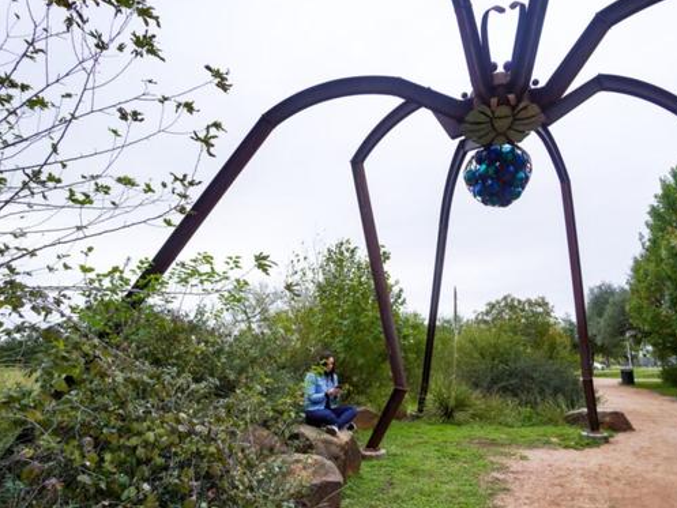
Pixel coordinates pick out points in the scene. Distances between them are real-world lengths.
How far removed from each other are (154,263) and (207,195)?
66 cm

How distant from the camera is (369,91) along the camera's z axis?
4.07m

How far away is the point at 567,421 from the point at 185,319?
6.32 metres

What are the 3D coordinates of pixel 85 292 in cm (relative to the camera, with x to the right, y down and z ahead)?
(-89, 14, 170)

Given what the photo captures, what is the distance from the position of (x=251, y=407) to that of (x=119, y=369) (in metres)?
1.18

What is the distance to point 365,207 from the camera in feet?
17.1

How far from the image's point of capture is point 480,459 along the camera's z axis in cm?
501

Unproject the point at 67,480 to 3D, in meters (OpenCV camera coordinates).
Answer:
(-1.17, 0.98, 2.07)

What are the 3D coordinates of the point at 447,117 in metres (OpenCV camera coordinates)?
(1.01, -1.26, 4.26)

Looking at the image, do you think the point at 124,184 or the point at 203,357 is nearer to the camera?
the point at 124,184

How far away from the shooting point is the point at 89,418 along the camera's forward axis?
6.78 feet

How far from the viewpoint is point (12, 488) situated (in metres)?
1.97

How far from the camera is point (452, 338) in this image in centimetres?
1129

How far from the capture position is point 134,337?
9.99 ft

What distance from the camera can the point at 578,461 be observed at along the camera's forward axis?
492 cm

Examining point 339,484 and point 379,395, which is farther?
point 379,395

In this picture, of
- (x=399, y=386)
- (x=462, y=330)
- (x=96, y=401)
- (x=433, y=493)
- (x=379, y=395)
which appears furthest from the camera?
(x=462, y=330)

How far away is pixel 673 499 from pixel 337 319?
5585 millimetres

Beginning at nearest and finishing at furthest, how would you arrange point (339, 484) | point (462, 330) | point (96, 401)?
point (96, 401) → point (339, 484) → point (462, 330)

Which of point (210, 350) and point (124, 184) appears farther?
point (210, 350)

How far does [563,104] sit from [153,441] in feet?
13.2

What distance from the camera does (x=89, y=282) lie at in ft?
6.62

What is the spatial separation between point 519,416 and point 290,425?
5536 millimetres
